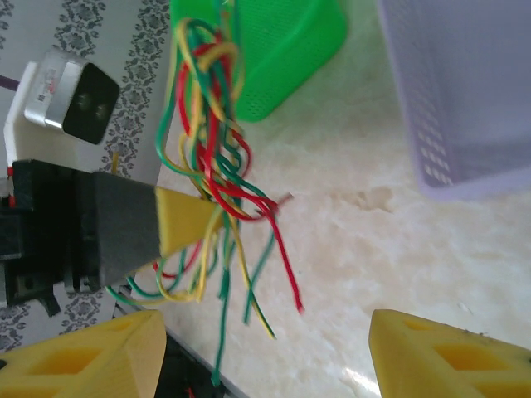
1. Suppose the lilac perforated plastic basket at (x=460, y=53) moved straight down the image without any sideways drift. Would it end up in the right half of the frame?
Yes
2. With col = 1 - int(2 * x / width), which index would the lilac perforated plastic basket at (x=460, y=53) get, column 0 or column 1?
Column 0
